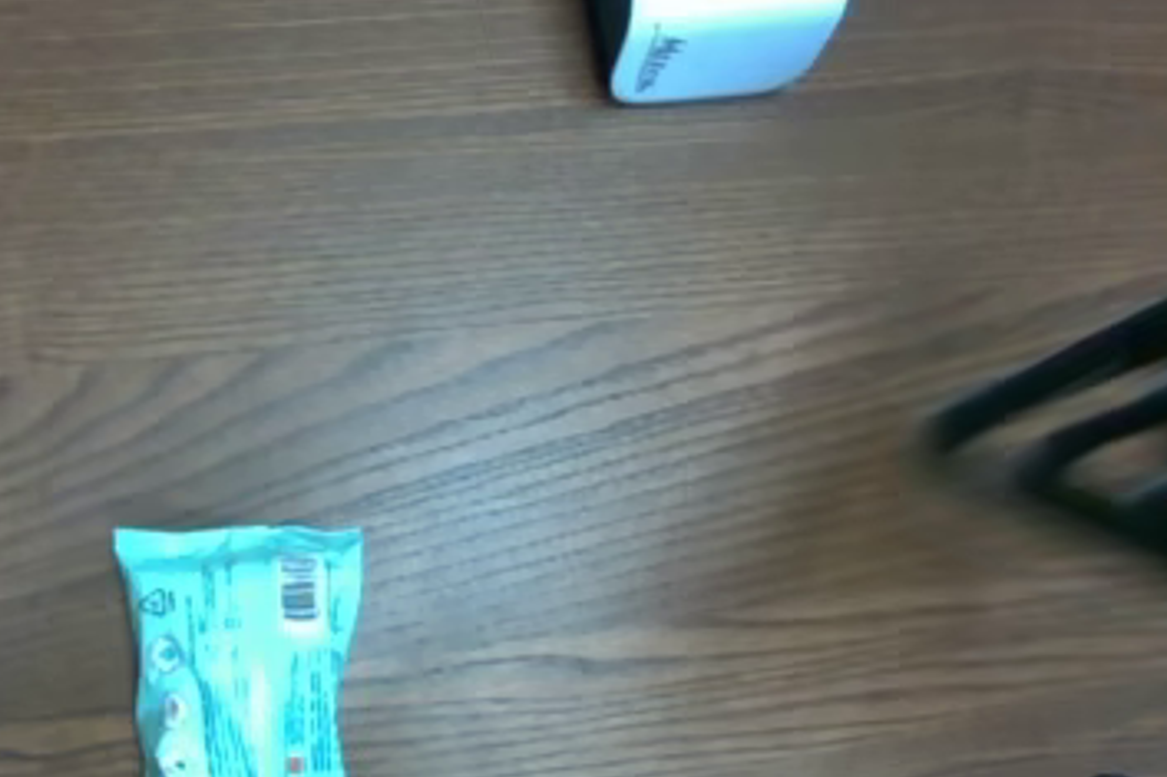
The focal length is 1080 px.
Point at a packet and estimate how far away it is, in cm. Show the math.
Pixel: (246, 590)
Edges: (140, 731), (335, 724)
Size in pixels = sqrt((335 - 140)**2 + (731 - 724)**2) = 195 px
Actual size ~ 6.5 cm
Distance from the camera = focal length * actual size / size in pixels = 1080 * 6.5 / 195 = 36.0 cm
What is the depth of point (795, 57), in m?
0.43
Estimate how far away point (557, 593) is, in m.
0.41
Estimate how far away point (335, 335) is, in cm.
40.8
